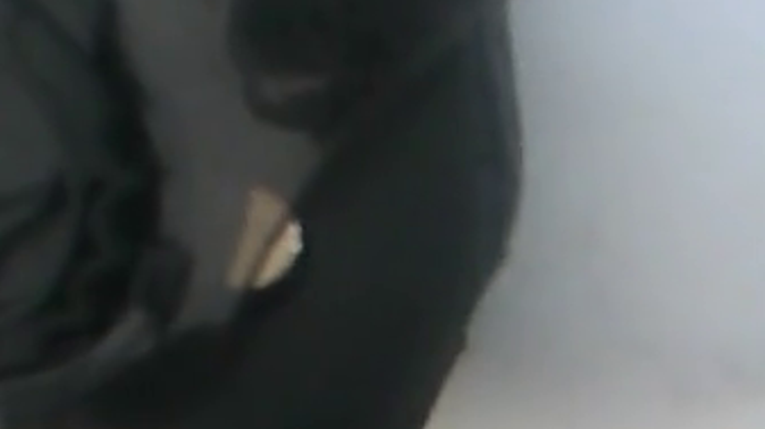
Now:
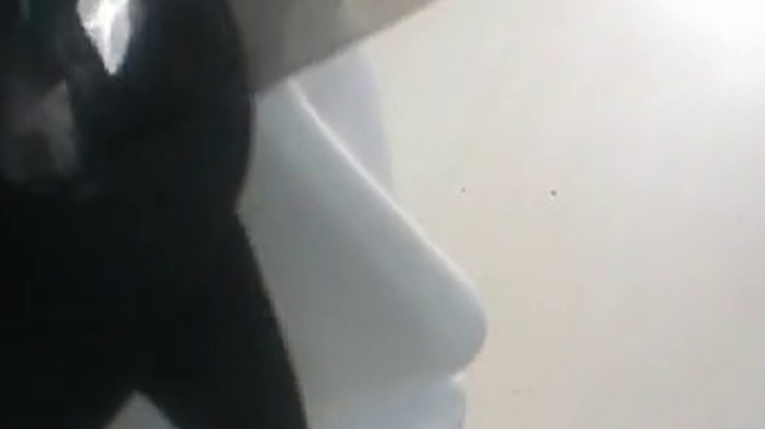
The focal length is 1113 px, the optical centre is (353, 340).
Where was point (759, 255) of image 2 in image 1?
out of view
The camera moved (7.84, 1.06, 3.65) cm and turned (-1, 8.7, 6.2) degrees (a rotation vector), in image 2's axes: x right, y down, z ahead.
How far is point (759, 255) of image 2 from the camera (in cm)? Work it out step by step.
Same point in image 1: out of view, so can't triangulate
Depth ≈ 41.5 cm
